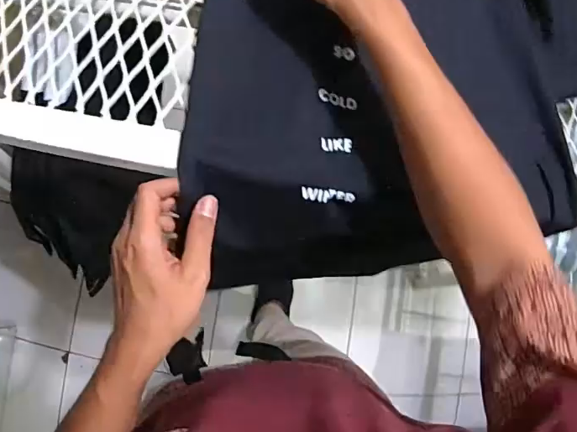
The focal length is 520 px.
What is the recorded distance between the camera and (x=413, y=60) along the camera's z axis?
0.372 m

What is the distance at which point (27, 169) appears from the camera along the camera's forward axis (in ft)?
2.067

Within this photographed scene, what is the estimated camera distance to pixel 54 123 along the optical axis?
0.422 m

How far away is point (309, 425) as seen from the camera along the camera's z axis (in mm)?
345

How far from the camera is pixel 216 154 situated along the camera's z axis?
42.6cm

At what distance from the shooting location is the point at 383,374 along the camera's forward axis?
1.510 metres

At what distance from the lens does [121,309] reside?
1.288 feet

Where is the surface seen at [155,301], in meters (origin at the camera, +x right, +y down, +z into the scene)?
(-0.099, 0.068, 0.384)

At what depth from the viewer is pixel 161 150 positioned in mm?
436

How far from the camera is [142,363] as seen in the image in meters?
0.384
